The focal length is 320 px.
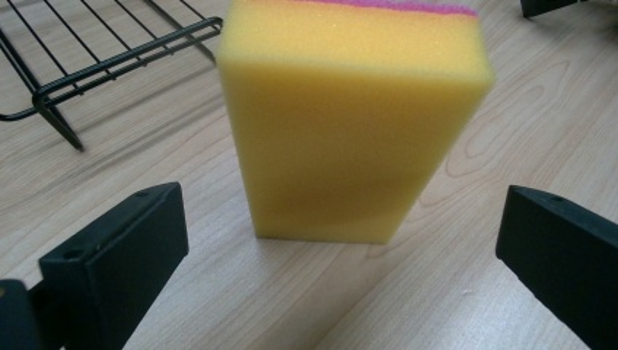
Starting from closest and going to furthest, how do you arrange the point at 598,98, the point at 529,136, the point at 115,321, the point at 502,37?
the point at 115,321
the point at 529,136
the point at 598,98
the point at 502,37

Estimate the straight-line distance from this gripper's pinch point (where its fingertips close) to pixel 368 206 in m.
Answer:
0.023

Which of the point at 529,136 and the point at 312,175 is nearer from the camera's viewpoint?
the point at 312,175

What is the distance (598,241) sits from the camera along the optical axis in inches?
2.46

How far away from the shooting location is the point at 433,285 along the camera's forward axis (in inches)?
6.17

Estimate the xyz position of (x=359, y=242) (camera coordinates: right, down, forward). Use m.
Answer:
(0.026, 0.035, 0.163)

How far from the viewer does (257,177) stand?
116mm

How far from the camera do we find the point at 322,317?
14.6cm

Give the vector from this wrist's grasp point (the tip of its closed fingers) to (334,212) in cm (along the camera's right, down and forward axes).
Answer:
(0.1, 0.8, 2.3)

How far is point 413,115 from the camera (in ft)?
0.284

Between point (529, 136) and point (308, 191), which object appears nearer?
point (308, 191)

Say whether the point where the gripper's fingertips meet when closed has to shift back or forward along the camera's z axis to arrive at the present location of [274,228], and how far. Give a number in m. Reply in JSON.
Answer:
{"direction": "forward", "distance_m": 0.039}

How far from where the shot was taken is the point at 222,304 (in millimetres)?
146

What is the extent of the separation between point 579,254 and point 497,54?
0.250 meters

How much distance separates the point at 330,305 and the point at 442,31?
12.2 centimetres

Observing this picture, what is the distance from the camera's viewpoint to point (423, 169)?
0.107 metres

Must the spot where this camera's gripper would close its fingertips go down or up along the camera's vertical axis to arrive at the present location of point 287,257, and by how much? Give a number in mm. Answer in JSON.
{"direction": "down", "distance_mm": 34}

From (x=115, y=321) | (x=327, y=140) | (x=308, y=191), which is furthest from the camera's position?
(x=308, y=191)

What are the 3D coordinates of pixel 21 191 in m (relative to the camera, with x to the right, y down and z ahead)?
(-0.156, 0.009, 0.170)

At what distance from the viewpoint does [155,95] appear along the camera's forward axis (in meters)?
0.213

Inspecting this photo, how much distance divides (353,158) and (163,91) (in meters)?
0.168

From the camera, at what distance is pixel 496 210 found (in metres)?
0.182

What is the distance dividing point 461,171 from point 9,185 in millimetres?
258

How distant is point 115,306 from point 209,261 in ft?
0.317

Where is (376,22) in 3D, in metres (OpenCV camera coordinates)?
(0.018, -0.041, 0.084)

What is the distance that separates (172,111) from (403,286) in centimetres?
17.4
